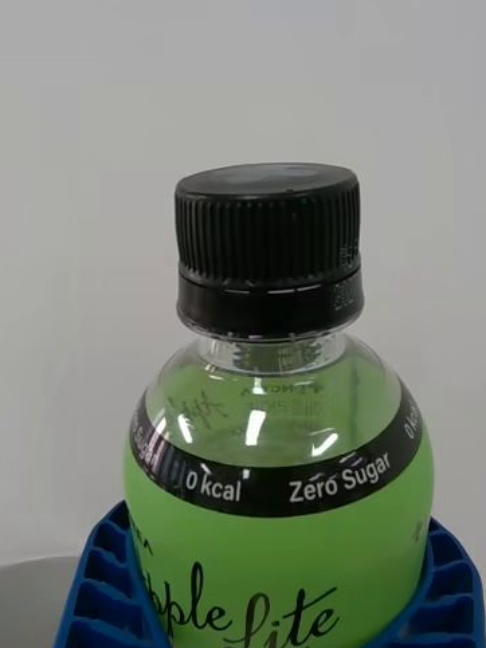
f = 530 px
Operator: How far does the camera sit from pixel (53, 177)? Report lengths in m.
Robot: ~0.331 meters.
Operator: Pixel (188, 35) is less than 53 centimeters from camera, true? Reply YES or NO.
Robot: YES.
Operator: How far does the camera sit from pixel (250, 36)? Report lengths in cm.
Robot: ~27.7 centimeters.
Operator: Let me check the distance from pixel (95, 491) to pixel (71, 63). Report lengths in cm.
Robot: ~28.1 centimeters.
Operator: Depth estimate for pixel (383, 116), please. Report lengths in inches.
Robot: ~10.3 inches.
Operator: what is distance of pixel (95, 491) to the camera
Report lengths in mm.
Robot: ~373 millimeters.
